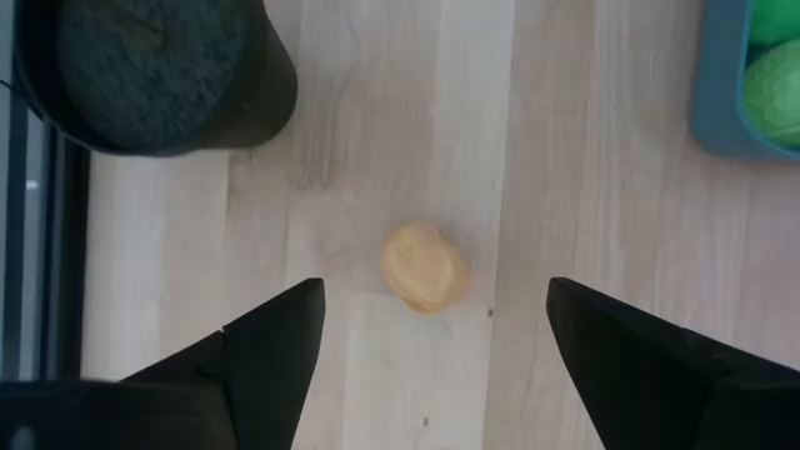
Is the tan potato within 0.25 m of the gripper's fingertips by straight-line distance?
Yes
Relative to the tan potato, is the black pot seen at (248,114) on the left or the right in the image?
Left
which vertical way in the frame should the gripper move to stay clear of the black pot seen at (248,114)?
Down
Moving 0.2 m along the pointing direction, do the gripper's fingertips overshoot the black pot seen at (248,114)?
Yes
